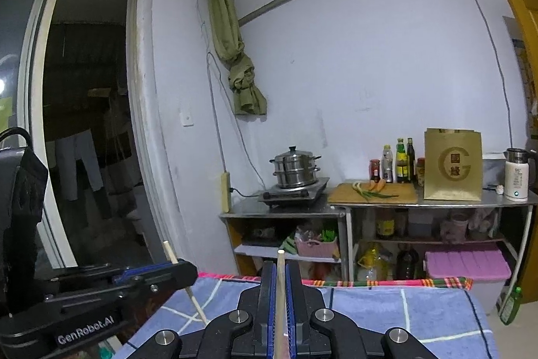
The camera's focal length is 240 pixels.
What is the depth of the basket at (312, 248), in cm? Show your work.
True span: about 22.1 cm
Edge pixels: (297, 250), (337, 247)
Span in the image = sqrt((337 - 297)^2 + (250 - 247)^2) = 40 px
Distance = focal length * true span / span in the image = 240 * 22.1 / 40 = 132.6 cm
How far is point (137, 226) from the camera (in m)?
2.329
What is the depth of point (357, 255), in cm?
134.2
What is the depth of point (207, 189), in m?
1.315
